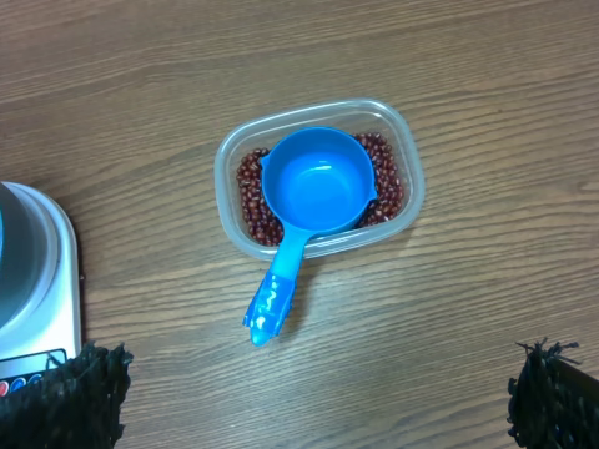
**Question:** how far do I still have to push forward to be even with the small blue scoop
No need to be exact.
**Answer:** 27 centimeters

